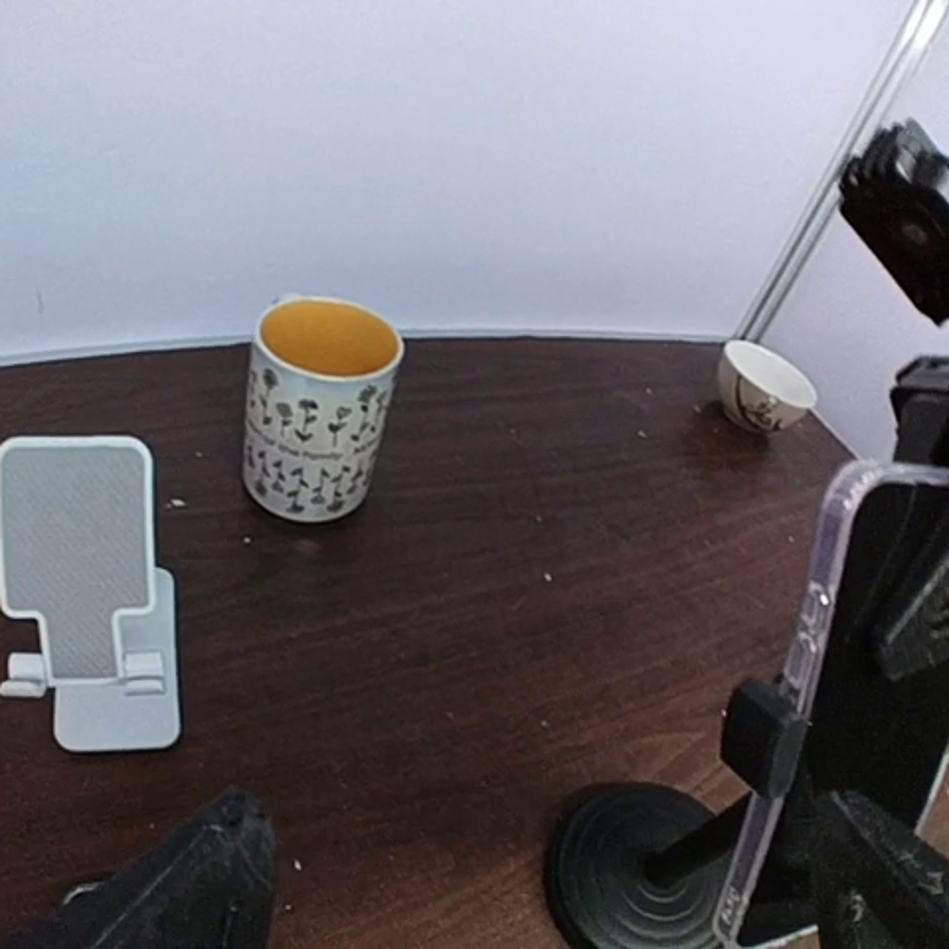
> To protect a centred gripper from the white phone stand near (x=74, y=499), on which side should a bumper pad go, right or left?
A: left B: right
A: left
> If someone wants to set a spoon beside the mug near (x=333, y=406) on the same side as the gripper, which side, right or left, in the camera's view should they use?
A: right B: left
A: right
